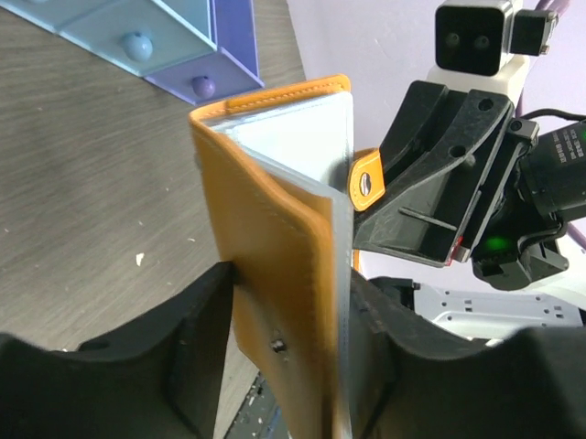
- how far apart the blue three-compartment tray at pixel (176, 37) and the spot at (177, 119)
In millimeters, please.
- 99 millimeters.
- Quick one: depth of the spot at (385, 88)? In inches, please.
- 27.4 inches.
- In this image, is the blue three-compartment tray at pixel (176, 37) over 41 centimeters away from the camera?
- No.
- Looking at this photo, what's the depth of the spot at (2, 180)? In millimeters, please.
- 212 millimeters.
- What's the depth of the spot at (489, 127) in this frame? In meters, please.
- 0.206 meters.
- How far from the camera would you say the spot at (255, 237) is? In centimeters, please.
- 11.0 centimeters.
